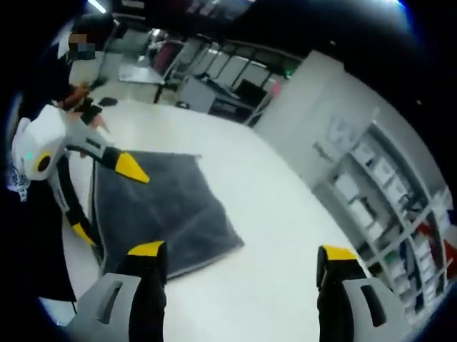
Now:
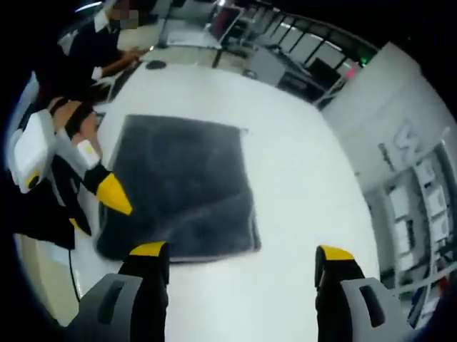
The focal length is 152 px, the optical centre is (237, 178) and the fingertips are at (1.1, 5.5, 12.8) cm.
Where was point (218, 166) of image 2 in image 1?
[187, 187]
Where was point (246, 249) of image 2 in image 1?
[234, 247]
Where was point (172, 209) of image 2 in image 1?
[163, 228]
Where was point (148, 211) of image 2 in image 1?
[142, 234]
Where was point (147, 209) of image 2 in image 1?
[141, 233]
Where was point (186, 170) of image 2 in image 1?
[163, 195]
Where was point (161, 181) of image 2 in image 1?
[147, 206]
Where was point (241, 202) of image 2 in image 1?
[216, 212]
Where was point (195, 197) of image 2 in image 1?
[177, 216]
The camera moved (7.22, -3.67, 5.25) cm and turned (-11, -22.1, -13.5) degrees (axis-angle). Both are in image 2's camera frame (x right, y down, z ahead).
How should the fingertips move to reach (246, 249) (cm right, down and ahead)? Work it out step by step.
In image 1: (234, 247)
Lens distortion: too large to triangulate
Estimated depth ≈ 27.3 cm
Right of the camera ≈ 1.8 cm
Down from the camera ≈ 14.0 cm
Offset = (right, down, depth) - fingertips = (1.8, 14.0, 27.3) - (1.1, 5.5, 12.8) = (0.7, 8.5, 14.5) cm
Between the fingers? no
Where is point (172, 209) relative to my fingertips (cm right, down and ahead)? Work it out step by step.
In image 1: (163, 228)
Lens distortion: too large to triangulate
Estimated depth ≈ 26.5 cm
Right of the camera ≈ -12.4 cm
Down from the camera ≈ 5.9 cm
Offset = (right, down, depth) - fingertips = (-12.4, 5.9, 26.5) - (1.1, 5.5, 12.8) = (-13.5, 0.4, 13.7) cm
Between the fingers? no
